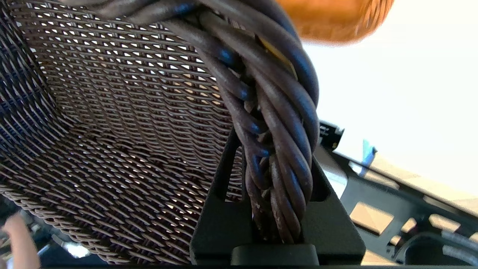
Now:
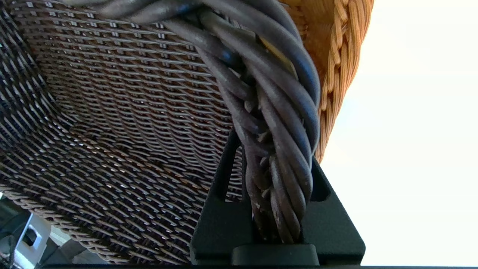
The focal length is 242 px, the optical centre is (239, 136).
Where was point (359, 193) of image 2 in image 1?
[417, 89]
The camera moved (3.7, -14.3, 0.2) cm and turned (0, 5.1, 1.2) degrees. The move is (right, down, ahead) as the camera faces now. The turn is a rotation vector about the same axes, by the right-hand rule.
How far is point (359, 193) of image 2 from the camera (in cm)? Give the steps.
In image 1: (417, 89)
Lens distortion: small
With the camera's turn undone = (417, 89) rotated by (0, -5.1, -1.2) degrees = (385, 88)
Shift in y = 88 - 193 = -105 px
Pixels from centre = 88 - 136 = -48 px
Depth = (focal length * move down - pixels from centre * move ahead) / shift = (242 * (-14.3) - (-48) * 0.2) / (-105) = (-3460.6 - (-9.6)) / (-105) = -3451 / (-105) = 32.9 cm
